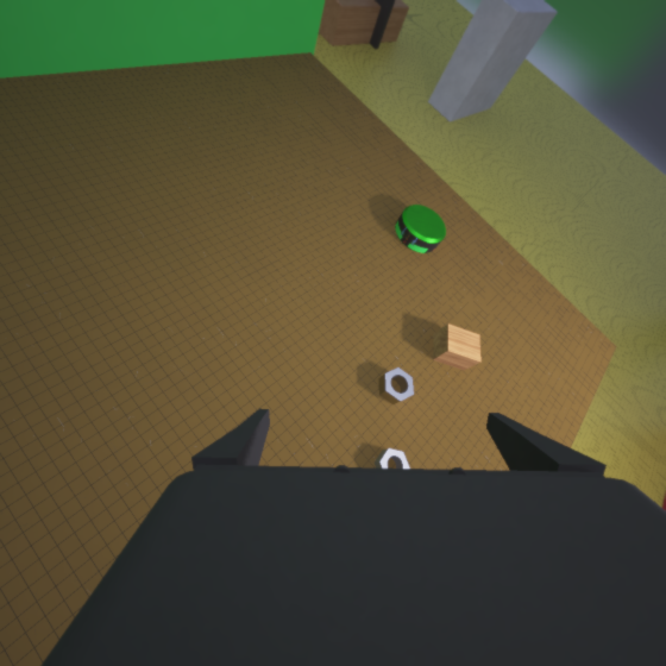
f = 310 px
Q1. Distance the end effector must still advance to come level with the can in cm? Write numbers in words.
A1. Forty-two centimetres

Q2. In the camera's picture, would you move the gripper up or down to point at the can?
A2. Up

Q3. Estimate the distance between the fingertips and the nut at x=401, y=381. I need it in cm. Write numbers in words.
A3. Twenty-eight centimetres

